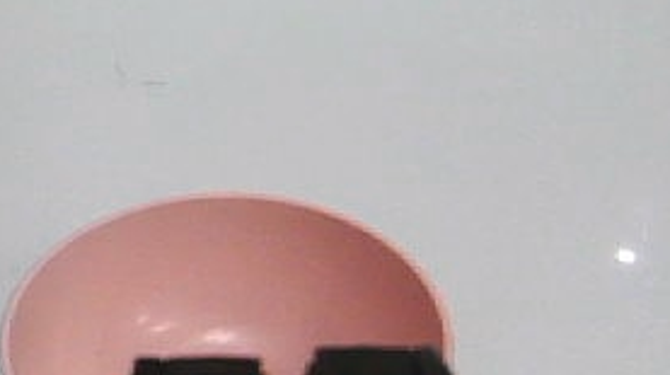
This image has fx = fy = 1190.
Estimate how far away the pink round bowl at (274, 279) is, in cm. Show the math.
Actual size ≈ 13.5 cm
Edge pixels: (3, 374), (415, 267)
Size in the image = √((415 - 3)² + (374 - 267)²) = 426 px
Depth = focal length × actual size / size in the image = 1190 × 13.5 / 426 = 37.7 cm
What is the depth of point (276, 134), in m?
0.559
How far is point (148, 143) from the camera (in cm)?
54.9
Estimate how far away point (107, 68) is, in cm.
60.8
